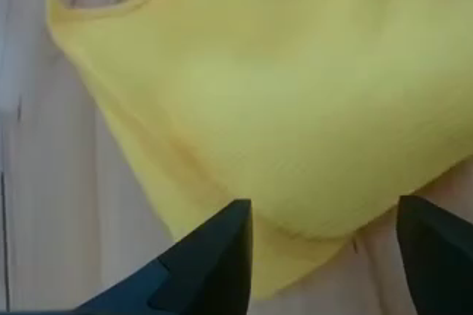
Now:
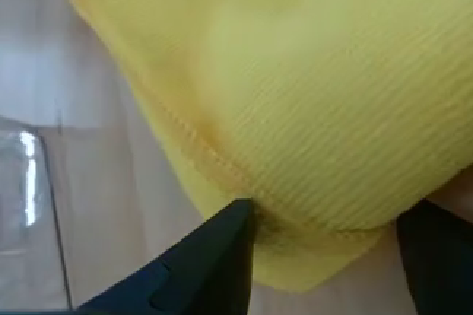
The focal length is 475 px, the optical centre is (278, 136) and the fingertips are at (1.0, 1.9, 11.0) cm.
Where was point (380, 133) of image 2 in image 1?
[350, 162]
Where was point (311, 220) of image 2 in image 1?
[283, 228]
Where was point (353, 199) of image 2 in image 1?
[322, 212]
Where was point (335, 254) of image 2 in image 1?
[302, 259]
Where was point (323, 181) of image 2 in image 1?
[296, 197]
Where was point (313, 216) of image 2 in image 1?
[284, 224]
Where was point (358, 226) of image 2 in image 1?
[325, 235]
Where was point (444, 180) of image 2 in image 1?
[396, 200]
